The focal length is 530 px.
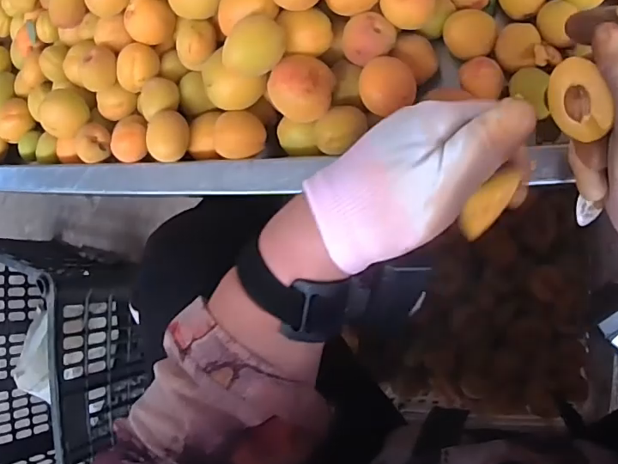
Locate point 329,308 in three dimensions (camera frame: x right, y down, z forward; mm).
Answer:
(10, 41, 284)

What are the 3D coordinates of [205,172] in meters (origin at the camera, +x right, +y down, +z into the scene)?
(-0.081, -0.044, 0.407)

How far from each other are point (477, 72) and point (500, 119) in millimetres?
136

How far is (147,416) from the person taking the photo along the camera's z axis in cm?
30.0

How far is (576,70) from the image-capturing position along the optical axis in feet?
0.731

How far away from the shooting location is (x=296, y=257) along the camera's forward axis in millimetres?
265

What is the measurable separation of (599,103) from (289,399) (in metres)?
0.232

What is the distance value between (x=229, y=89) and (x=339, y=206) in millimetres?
169

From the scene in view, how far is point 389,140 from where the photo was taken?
0.255 metres

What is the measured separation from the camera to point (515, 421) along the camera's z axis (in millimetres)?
525

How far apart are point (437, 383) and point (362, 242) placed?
382mm

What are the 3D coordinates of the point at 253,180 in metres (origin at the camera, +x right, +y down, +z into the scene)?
(-0.042, -0.037, 0.394)

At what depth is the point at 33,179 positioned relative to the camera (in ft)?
1.561

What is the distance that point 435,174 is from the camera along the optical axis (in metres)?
0.238

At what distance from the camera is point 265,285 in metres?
0.273

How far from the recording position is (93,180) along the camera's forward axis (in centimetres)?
44.5

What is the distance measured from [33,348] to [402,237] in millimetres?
696

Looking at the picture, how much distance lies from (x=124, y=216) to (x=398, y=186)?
31.36 inches
